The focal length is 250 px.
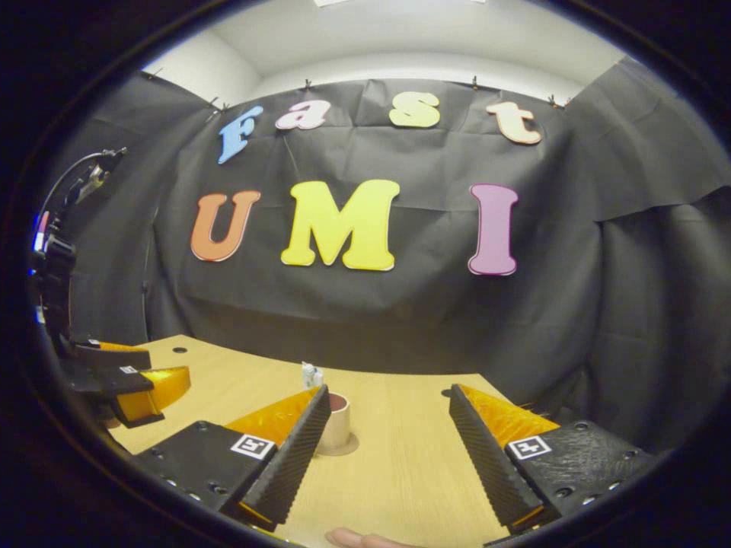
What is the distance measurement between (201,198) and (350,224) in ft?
2.38

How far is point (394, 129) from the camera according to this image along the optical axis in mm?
761

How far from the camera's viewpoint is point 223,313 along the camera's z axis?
29.56 inches

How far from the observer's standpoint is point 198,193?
2.793 ft

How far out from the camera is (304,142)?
0.79m

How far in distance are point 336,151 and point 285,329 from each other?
716 millimetres

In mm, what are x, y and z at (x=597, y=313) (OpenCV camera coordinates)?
(745, 141, 510)

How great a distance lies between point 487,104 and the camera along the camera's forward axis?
705mm

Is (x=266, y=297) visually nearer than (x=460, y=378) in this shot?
No

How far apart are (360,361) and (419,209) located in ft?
1.81

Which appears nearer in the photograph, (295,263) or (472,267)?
(472,267)

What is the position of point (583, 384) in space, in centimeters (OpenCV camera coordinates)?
(71.9, 42.7, 48.3)

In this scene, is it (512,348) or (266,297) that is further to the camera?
(266,297)

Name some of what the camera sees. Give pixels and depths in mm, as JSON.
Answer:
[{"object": "flat round coaster", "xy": [349, 449], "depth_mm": 319}]

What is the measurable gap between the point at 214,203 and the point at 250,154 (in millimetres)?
278

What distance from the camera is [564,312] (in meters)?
0.56

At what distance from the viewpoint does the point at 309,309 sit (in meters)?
0.71

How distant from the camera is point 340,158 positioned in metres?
0.77
